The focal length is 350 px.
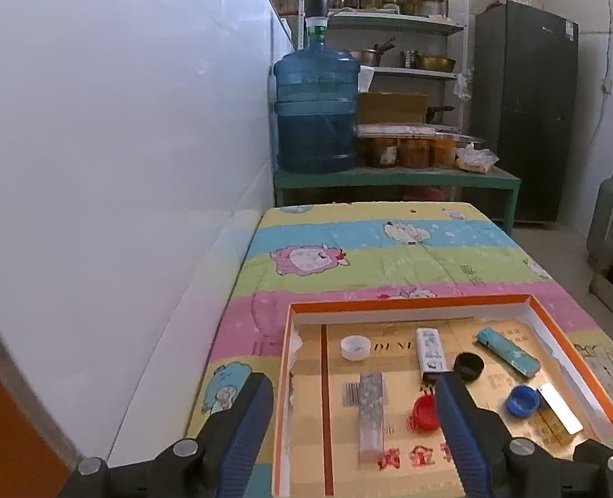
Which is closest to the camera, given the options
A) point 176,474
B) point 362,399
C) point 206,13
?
point 176,474

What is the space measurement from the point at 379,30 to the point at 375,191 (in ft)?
4.54

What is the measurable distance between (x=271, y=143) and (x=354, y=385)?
2.756ft

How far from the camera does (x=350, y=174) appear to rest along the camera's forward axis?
103.3 centimetres

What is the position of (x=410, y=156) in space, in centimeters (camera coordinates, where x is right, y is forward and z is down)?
(33.1, 107.9, -30.9)

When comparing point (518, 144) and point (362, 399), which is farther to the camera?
point (518, 144)

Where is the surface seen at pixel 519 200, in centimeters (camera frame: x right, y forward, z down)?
(135.0, 192.2, -34.6)

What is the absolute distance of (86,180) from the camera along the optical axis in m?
0.18

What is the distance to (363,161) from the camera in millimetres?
1120

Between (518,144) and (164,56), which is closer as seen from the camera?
(164,56)

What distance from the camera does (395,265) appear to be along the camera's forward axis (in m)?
0.52

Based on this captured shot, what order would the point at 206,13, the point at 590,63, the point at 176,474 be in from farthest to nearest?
the point at 590,63 → the point at 206,13 → the point at 176,474

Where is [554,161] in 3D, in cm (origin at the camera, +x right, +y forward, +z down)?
(157.4, 179.1, -62.9)

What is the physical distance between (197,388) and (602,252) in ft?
5.58

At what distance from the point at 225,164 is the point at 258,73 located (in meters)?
0.39

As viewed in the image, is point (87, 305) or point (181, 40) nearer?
point (87, 305)

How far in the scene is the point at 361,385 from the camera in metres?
0.28

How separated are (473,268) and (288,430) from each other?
0.38 metres

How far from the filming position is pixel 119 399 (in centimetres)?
19.4

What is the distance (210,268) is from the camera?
0.42 m

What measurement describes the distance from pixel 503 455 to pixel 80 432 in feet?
0.67

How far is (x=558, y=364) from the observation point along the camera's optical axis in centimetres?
28.7

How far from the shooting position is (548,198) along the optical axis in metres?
1.91
